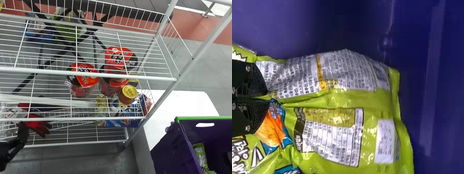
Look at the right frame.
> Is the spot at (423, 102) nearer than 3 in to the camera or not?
No
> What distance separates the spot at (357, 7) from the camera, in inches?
10.7 in
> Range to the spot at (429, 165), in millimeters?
185 mm
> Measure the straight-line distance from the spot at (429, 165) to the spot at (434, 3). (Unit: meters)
0.157 m
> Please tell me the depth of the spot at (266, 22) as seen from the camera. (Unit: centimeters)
23.7 cm
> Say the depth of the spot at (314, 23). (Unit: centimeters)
25.5 cm
